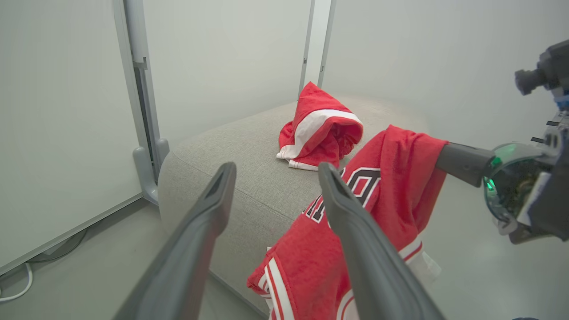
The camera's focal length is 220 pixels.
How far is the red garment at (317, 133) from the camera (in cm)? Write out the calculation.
Real span ≈ 14.0 cm
Edges: (294, 167), (339, 102)
Span in the image = √((339 − 294)² + (167 − 102)²) = 79 px
Depth = focal length × real span / span in the image = 220 × 14.0 / 79 = 39.0 cm
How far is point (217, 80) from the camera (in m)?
0.857
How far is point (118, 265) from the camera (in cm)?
56.1
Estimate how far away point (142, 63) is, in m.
0.594
